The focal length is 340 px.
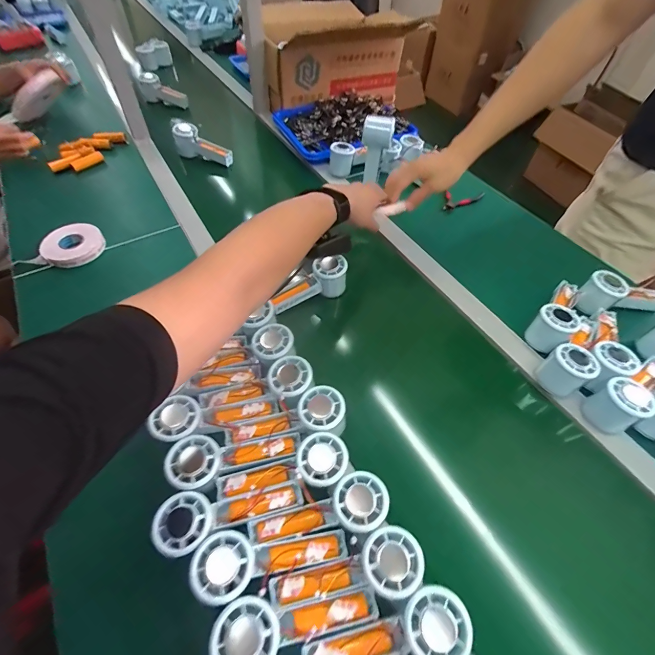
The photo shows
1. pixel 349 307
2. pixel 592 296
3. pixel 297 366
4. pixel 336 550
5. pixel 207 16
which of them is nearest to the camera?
pixel 336 550

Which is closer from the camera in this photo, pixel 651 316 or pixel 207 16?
pixel 651 316

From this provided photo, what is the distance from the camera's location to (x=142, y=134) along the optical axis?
2.903 feet

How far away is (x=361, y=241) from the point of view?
2.418 ft

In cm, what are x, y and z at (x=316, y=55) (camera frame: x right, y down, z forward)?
(-2.9, -69.2, 87.6)

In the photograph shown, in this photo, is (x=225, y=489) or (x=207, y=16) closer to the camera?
(x=225, y=489)

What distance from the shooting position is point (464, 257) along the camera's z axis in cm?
78.3

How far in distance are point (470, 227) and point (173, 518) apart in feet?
2.52

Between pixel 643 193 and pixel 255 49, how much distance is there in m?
0.93

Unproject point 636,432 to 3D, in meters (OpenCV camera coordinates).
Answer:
(0.430, 0.146, 0.479)

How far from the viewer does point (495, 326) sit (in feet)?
1.87

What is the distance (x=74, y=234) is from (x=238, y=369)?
452 millimetres

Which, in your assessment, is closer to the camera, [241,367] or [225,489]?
[225,489]

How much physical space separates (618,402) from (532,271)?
417 millimetres

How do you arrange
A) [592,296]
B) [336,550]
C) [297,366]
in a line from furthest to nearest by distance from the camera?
[592,296] → [297,366] → [336,550]

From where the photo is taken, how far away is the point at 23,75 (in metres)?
0.82

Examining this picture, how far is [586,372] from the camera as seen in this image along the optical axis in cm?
46.3

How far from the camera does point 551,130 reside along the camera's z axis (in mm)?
2039

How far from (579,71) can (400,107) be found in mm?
2136

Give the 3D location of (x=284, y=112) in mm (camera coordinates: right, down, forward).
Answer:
(-118, -584, 937)

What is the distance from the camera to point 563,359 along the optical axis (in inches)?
18.56

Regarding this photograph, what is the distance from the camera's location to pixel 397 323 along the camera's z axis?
2.714 feet

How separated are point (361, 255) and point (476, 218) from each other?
0.920ft
